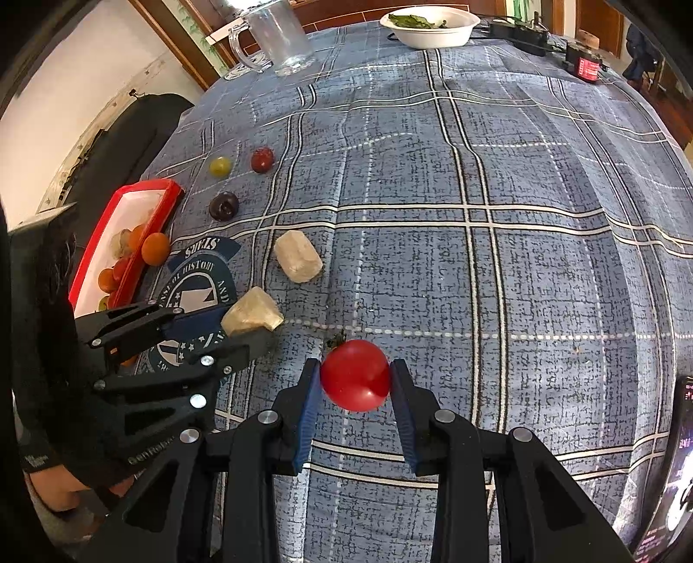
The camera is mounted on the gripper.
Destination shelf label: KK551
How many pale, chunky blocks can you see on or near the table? Two
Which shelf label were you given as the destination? KK551
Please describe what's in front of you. A gripper holds a small round red fruit above a cloth-covered table, with other small fruits, pale chunks, a red-rimmed tray, a glass jug and a white bowl of leaves around it.
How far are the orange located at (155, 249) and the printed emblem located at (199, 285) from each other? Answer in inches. Around 3.3 in
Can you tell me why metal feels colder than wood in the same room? Metal conducts heat away from your skin faster than wood does.
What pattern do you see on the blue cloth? A plaid of white and dark lines
